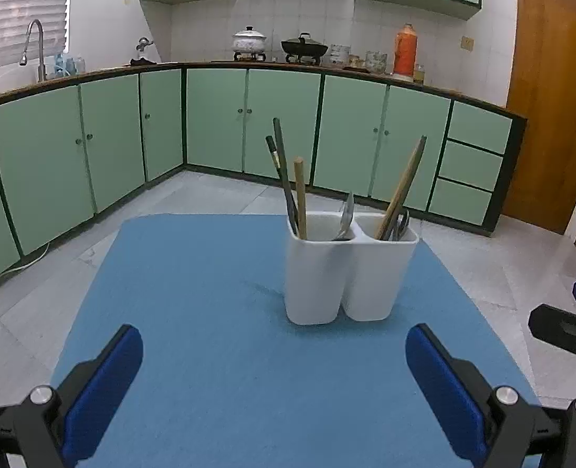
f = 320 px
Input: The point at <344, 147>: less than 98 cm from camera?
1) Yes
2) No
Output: 2) No
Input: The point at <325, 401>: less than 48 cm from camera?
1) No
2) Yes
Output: 2) Yes
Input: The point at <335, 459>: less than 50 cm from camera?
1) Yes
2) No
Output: 1) Yes
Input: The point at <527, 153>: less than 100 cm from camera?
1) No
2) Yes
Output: 1) No
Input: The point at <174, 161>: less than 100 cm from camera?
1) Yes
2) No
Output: 2) No
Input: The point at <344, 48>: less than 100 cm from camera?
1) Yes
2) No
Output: 2) No
